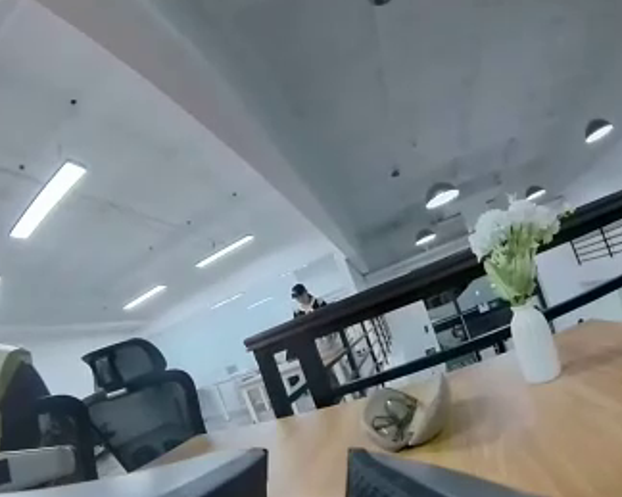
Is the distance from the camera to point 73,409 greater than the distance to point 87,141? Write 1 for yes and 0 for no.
0
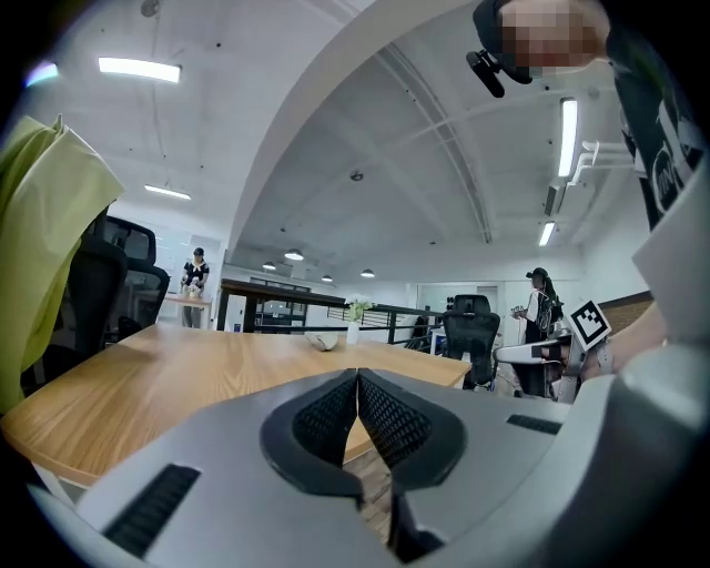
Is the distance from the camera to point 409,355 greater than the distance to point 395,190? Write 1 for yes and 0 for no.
0
